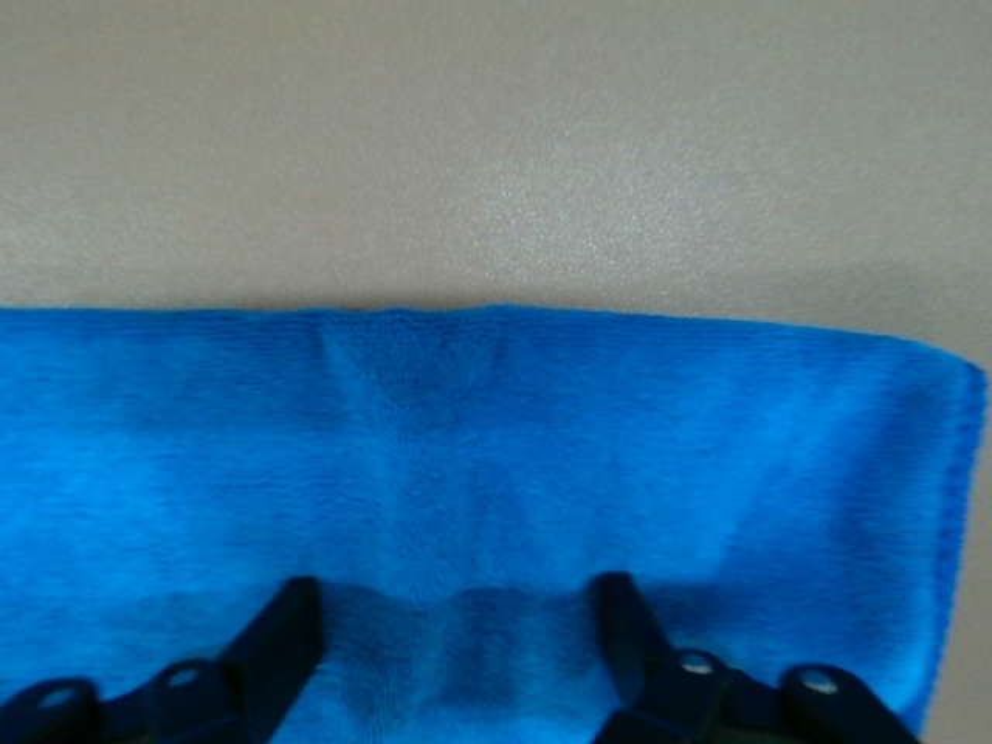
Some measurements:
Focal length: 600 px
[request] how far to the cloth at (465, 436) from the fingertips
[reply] ~5.3 cm
